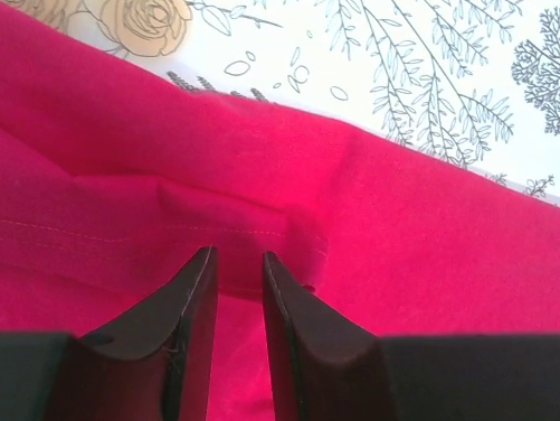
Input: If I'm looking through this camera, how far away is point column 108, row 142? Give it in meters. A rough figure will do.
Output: 0.14 meters
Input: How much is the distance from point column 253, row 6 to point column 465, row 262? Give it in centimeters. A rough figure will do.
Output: 14 centimeters
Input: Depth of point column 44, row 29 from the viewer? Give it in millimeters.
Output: 121 millimeters
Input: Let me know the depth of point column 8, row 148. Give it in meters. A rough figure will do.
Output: 0.13 meters
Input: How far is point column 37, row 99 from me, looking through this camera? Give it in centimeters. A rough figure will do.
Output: 13 centimeters
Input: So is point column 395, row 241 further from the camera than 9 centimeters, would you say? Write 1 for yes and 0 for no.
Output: 1
